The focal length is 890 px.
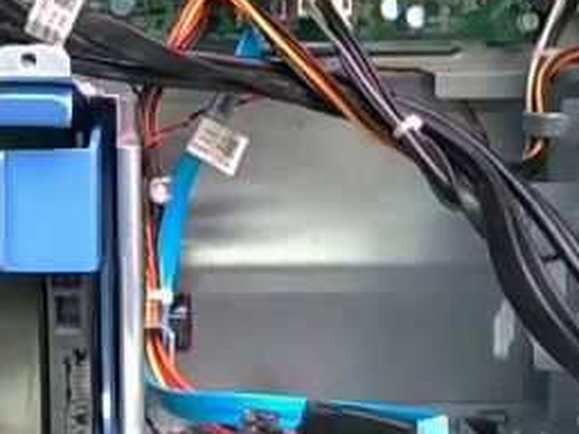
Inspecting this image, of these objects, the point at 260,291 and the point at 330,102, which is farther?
the point at 260,291

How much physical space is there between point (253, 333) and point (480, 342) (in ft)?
0.29

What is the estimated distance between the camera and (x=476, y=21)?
33.8 cm

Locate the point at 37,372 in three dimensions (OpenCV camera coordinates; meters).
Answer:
(-0.055, 0.034, 0.194)

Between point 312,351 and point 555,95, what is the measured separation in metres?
0.13

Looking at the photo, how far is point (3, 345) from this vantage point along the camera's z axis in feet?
0.63

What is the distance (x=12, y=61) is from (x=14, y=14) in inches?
3.19

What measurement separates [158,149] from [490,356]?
0.16m

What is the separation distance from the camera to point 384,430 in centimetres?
14.5

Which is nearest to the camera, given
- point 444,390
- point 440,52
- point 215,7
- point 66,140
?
point 66,140

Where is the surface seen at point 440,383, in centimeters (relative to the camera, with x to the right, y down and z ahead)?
(5.8, 6.5, 37.0)

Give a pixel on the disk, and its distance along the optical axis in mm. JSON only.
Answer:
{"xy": [52, 250], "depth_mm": 187}

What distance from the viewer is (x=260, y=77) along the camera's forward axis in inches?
10.80

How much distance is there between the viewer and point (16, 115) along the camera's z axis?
0.18 metres

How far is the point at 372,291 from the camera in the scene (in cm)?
36.3

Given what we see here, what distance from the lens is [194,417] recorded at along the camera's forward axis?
0.24m

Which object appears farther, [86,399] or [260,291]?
[260,291]

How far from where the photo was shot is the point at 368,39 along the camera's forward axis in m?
0.34
